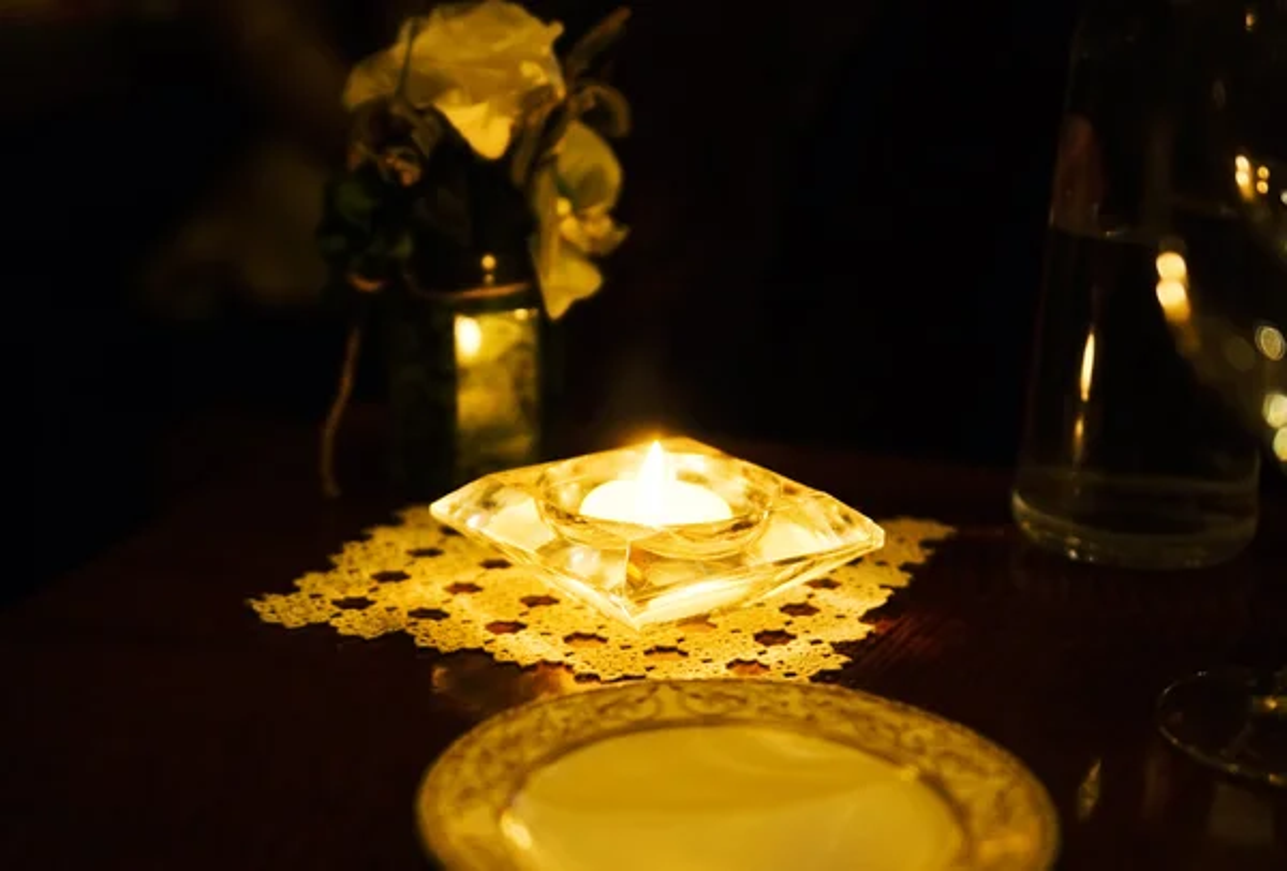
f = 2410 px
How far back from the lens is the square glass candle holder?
Roughly 628 millimetres.

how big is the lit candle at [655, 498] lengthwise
Roughly 38 millimetres.

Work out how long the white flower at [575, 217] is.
Roughly 58 millimetres.

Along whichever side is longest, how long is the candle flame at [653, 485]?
Roughly 22 millimetres.

